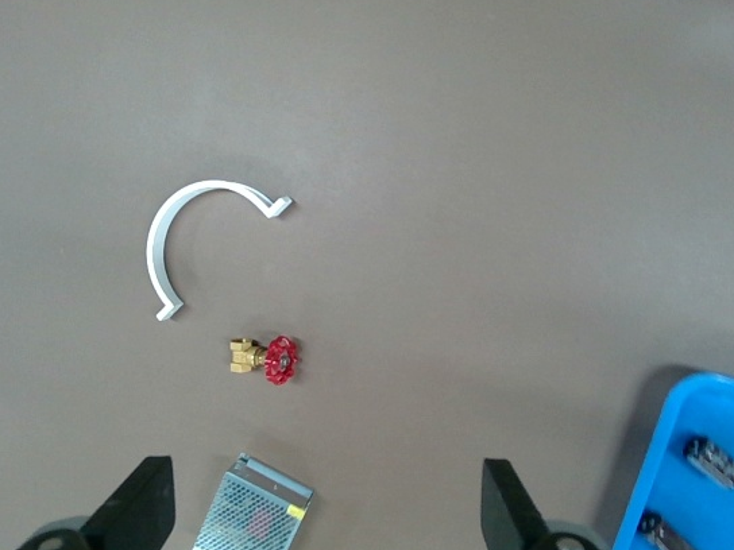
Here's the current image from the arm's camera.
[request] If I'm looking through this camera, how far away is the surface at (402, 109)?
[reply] about 0.546 meters
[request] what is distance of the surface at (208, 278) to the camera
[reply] about 0.593 meters
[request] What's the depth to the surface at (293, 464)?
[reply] about 0.596 meters
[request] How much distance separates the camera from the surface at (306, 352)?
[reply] about 0.583 meters
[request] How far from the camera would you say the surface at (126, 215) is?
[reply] about 0.601 meters
